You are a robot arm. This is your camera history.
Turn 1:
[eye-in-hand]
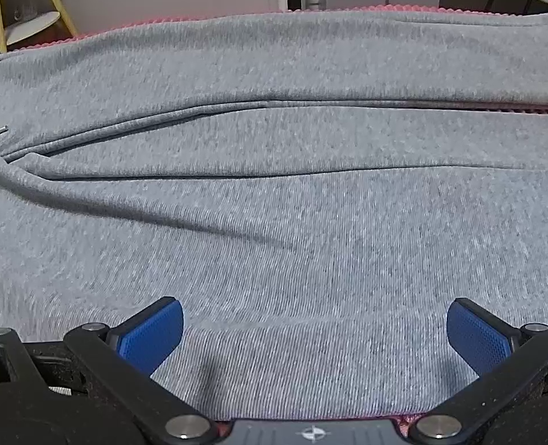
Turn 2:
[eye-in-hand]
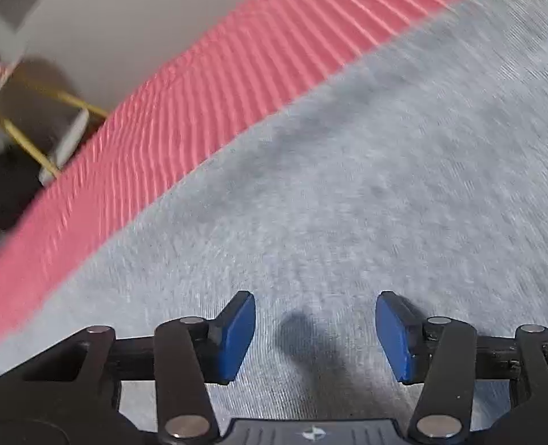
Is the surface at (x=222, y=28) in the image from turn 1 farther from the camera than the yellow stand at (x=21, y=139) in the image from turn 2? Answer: No.
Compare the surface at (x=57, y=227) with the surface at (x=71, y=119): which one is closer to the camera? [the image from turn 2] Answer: The surface at (x=57, y=227).
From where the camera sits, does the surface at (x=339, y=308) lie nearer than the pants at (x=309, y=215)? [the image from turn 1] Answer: Yes.
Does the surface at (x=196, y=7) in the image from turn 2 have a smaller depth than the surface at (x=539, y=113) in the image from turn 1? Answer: No.
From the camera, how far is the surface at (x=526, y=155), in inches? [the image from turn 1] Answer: About 11.0 in.
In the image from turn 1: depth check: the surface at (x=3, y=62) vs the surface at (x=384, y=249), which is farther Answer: The surface at (x=3, y=62).
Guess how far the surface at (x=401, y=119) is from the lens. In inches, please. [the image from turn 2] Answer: About 7.3 in.
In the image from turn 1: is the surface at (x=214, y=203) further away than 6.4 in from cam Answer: Yes.
